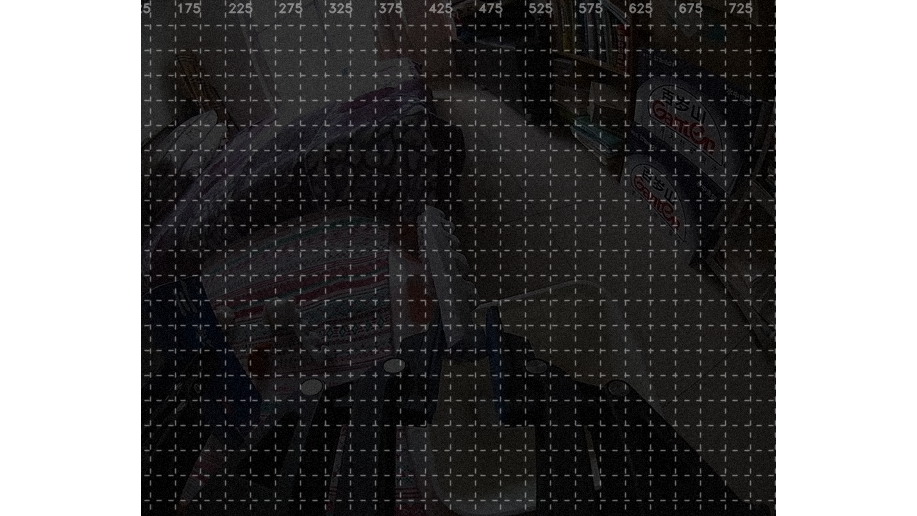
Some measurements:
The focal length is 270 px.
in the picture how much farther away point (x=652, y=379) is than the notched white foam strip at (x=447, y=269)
Approximately 269 mm.
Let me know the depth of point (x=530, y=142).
I'd say 1001 mm.
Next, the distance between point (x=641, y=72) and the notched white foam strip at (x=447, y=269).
I get 744 mm.
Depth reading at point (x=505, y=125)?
Close to 1141 mm.
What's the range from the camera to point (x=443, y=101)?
Maybe 1541 mm.
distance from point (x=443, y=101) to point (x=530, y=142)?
863 mm or so.
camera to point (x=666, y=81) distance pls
About 384 mm.
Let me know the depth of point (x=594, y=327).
Roughly 296 mm.
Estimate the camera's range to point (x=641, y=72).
I'd say 449 mm.
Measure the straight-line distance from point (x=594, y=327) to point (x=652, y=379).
Approximately 289 mm.
